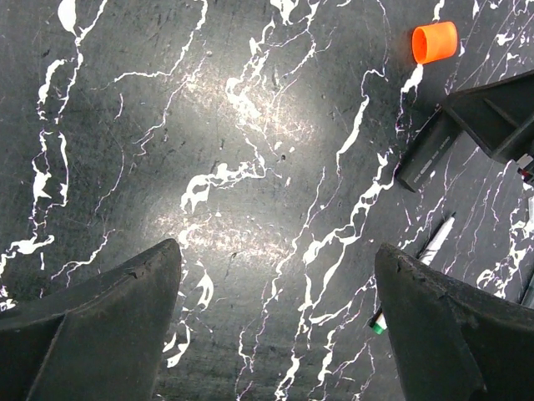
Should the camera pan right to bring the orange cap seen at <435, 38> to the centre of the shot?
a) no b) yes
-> b)
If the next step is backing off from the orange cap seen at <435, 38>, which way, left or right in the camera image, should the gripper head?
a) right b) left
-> b)
